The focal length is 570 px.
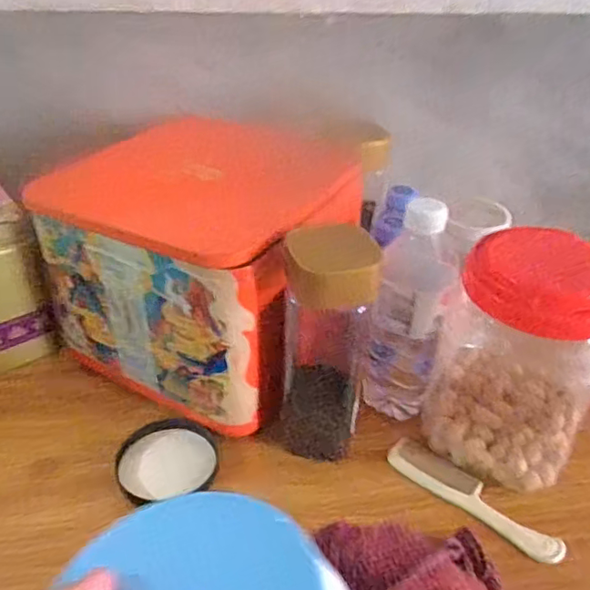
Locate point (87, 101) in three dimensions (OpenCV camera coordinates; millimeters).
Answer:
(-228, -213, 632)

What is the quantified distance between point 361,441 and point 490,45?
45.8 cm

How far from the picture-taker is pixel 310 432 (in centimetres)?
49.6

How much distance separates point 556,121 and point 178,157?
1.498ft

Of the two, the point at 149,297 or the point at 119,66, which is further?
the point at 119,66

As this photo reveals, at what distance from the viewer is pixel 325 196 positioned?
479mm

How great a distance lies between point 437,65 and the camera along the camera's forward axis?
0.655m

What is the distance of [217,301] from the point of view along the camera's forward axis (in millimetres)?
421

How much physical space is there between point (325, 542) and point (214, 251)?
0.679ft

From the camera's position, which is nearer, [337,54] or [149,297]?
[149,297]

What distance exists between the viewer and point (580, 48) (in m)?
0.634

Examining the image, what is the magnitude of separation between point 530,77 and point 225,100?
352 mm

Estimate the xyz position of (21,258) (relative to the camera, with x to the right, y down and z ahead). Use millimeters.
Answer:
(-252, -34, 528)

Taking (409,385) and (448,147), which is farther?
(448,147)

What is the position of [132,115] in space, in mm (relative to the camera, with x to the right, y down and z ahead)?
(-184, -203, 649)

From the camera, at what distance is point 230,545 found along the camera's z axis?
258 millimetres

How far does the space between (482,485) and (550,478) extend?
0.055 m

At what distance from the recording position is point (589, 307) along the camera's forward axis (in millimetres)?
422

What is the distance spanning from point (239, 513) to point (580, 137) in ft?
2.086

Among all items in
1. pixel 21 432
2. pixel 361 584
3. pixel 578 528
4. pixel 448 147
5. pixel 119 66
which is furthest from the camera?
pixel 448 147

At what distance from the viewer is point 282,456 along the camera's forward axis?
500 millimetres

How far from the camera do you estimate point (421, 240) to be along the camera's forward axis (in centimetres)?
45.6

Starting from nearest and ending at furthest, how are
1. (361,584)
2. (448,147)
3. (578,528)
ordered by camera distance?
1. (361,584)
2. (578,528)
3. (448,147)
